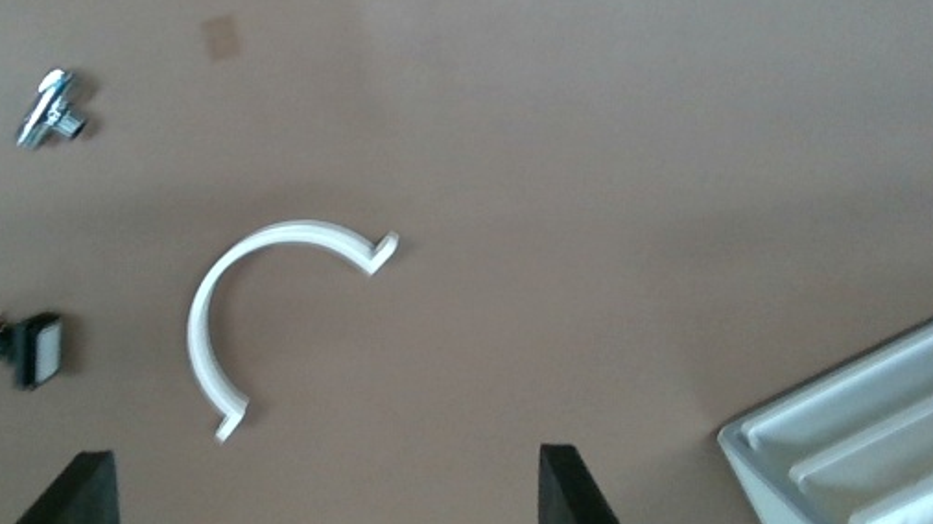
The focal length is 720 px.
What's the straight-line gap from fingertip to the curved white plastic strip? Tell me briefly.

From the fingertips, the distance to the curved white plastic strip comes to 35.6 centimetres.

